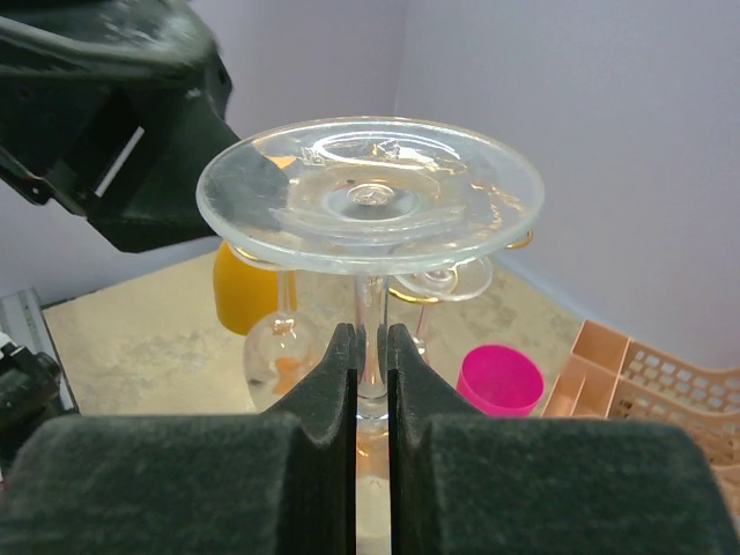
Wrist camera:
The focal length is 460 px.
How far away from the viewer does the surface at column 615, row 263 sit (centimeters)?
about 72.5 cm

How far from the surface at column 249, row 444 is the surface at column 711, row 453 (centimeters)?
about 70.4 cm

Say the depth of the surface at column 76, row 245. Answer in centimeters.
about 72.2 cm

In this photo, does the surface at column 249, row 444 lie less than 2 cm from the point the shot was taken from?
no

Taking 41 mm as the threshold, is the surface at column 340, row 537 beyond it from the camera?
yes

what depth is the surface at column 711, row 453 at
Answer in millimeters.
about 557 mm

